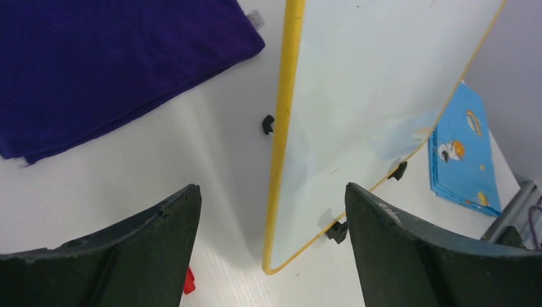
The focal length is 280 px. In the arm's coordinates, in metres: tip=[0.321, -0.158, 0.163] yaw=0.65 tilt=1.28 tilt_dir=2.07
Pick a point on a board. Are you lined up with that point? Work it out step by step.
Board: at (377, 55)
Spot straight below the gripper: (206, 222)
Gap right in the picture ≈ 0.058 m
Gap up in the picture ≈ 0.084 m
Picture right, in the arm's axes = (cos(yaw), sin(yaw)) = (cos(0.65), sin(0.65)) = (0.796, 0.605)
Picture up, in the arm's axes = (-sin(yaw), cos(yaw)) = (-0.605, 0.796)
Move = gap right * picture right + gap up * picture up = 0.058 * (0.796, 0.605) + 0.084 * (-0.605, 0.796) = (-0.005, 0.102) m
Target = tip + move = (0.321, -0.158) + (-0.005, 0.102) = (0.316, -0.056) m
Length of the move = sqrt((-0.005)^2 + 0.102^2) = 0.102 m
Lined up (within 0.02 m)? 0.102 >= 0.02, so no
